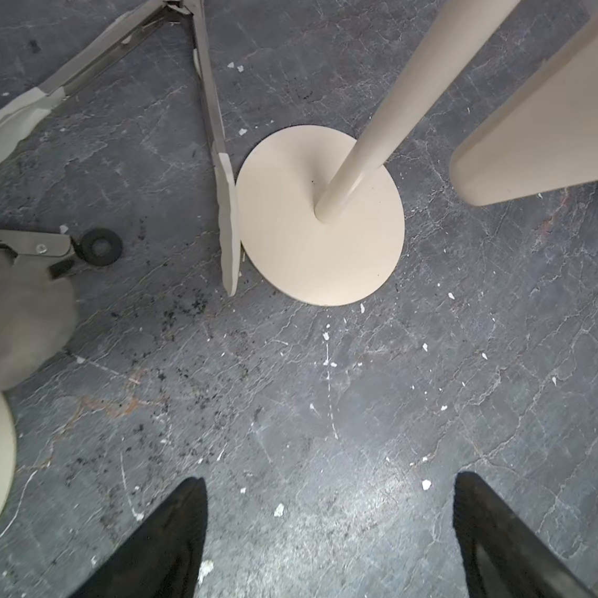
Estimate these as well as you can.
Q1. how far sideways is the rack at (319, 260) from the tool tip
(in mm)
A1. 8 mm to the left

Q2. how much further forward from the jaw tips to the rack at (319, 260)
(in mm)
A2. 187 mm

